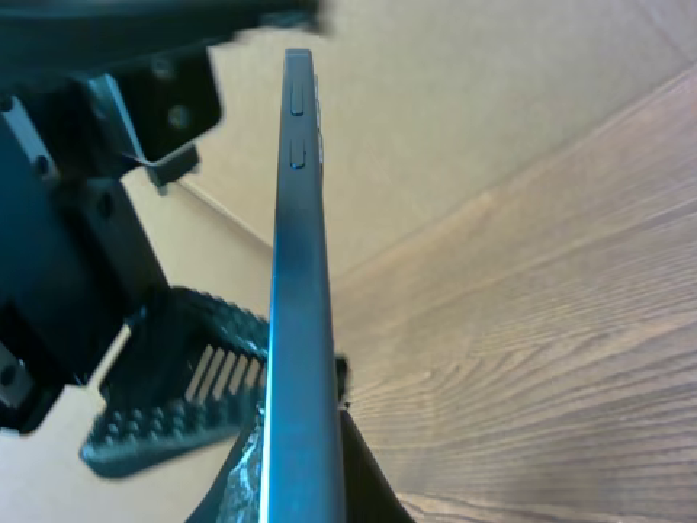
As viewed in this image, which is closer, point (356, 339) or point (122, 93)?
point (122, 93)

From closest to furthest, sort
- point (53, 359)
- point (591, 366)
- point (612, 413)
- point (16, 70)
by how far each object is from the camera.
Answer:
point (16, 70) → point (53, 359) → point (612, 413) → point (591, 366)

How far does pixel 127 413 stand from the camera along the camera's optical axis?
0.453ft

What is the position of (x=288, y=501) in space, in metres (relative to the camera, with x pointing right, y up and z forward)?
(-0.008, -0.030, 0.059)

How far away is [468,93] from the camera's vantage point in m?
0.520

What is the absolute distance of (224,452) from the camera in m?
0.810

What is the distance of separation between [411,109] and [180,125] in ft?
1.419

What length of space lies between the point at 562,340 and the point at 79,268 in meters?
0.342

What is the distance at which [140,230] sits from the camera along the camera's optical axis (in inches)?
6.17

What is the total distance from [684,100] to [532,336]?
9.19 inches

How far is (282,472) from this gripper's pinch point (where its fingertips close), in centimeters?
3.7

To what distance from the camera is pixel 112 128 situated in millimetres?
151

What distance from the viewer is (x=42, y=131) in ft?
0.422

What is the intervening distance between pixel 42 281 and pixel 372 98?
497mm

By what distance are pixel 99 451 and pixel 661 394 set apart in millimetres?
299

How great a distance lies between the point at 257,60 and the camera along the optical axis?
1.925 ft

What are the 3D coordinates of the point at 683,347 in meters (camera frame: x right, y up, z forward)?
(0.198, -0.051, 0.292)

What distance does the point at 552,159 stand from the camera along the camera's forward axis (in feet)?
1.718

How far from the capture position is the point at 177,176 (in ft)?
0.582

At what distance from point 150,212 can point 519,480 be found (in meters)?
0.768

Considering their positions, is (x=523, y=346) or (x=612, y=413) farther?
(x=523, y=346)

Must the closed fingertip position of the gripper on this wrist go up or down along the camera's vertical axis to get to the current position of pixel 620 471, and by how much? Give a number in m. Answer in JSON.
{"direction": "down", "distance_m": 0.086}

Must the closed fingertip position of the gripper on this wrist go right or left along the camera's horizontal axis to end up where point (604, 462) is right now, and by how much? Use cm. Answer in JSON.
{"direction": "right", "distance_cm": 15.9}

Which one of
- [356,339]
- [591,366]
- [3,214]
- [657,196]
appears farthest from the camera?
[356,339]

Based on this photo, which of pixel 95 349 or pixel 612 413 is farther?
pixel 612 413

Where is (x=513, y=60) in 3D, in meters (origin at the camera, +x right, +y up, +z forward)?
(0.163, 0.200, 0.477)

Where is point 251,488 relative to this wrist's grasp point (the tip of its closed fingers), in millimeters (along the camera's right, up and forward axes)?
(-6, 4, -33)
